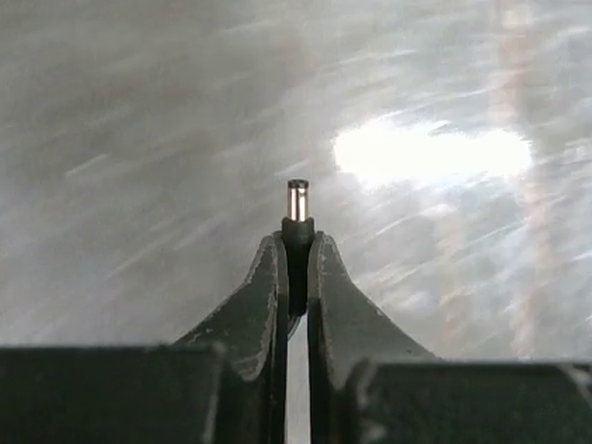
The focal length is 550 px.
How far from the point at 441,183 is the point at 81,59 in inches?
4.44

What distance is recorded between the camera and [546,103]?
0.536ft

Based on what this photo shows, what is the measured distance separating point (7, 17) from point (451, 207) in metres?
0.141

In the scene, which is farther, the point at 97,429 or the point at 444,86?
the point at 444,86

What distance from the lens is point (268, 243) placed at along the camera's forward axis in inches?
5.51

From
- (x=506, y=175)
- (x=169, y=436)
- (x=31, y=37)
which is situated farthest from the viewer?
(x=506, y=175)

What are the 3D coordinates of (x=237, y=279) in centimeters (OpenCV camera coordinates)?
(-1.9, 1.8, 18.1)

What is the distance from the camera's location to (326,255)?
0.423 feet

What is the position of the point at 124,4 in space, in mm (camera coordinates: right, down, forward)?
(-47, -59, 147)

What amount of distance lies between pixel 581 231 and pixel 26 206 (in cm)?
17.7

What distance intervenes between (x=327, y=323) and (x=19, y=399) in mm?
61

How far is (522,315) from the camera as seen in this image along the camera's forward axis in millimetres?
192

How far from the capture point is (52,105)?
0.157 metres

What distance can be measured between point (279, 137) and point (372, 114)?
0.029 meters

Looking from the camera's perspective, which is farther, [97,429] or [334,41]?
[334,41]

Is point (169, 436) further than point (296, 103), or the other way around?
point (296, 103)

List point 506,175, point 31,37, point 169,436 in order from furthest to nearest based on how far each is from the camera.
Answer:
point 506,175, point 31,37, point 169,436

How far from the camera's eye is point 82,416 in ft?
0.106

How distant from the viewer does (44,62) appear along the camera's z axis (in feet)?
0.500

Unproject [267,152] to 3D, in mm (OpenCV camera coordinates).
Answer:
(-9, -21, 165)

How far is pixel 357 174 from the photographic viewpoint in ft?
0.555

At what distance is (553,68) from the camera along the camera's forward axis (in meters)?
0.159

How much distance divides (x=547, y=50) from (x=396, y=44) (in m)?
0.045
